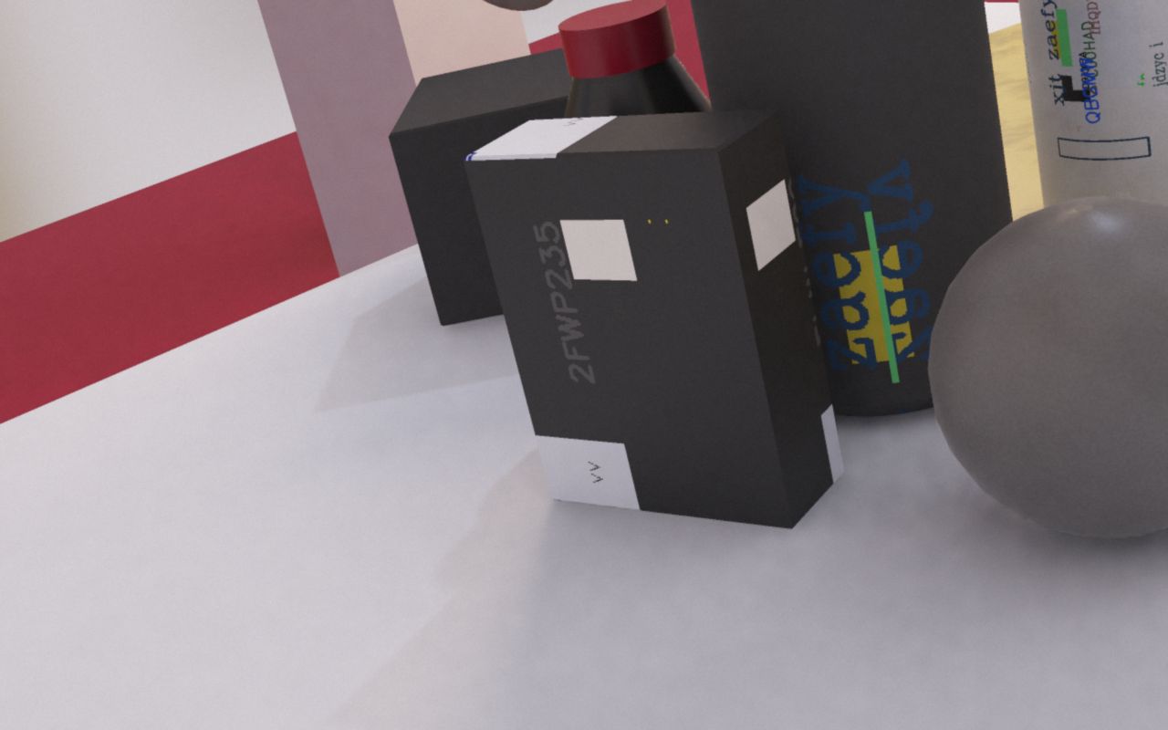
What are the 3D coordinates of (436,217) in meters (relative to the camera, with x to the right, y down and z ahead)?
(-0.049, -0.049, 0.549)

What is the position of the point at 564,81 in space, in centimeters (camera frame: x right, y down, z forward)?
(-0.7, -9.5, 55.1)

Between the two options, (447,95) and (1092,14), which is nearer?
(1092,14)

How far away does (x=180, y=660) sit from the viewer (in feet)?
1.293

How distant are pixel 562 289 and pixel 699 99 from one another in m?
0.084

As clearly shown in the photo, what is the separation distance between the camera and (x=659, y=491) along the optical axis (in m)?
0.404

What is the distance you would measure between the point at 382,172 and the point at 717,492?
145.2 cm

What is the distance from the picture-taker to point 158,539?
18.10 inches

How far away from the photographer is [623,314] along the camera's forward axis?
38.5cm

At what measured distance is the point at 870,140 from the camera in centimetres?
39.2

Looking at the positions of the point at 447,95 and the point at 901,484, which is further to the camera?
the point at 447,95

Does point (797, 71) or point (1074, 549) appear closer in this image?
point (1074, 549)

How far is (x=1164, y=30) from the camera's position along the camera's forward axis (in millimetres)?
440

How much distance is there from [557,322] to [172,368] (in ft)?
0.785

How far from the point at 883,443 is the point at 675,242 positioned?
87mm

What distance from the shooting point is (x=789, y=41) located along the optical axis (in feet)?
1.268

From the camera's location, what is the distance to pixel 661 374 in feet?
1.268

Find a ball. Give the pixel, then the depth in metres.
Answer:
[1063, 367], 0.315 metres
